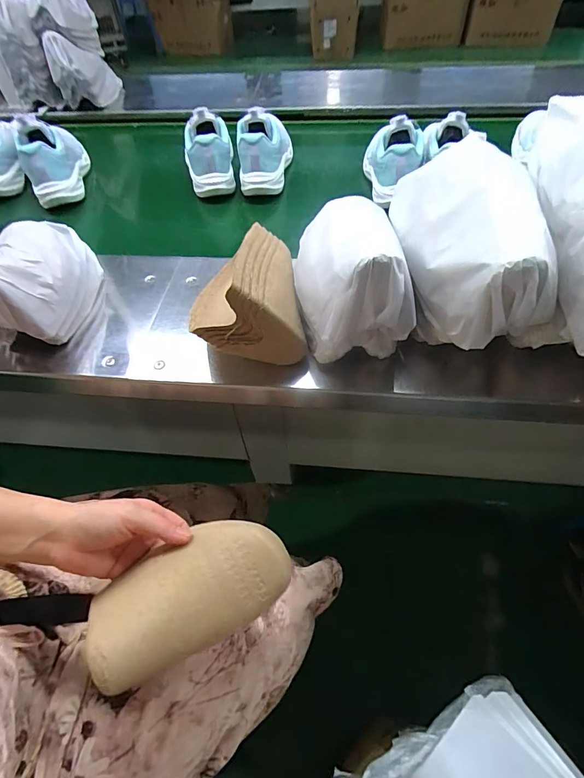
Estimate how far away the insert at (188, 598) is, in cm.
35.8
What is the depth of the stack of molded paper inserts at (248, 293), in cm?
45.7
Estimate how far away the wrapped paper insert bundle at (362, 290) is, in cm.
43.7
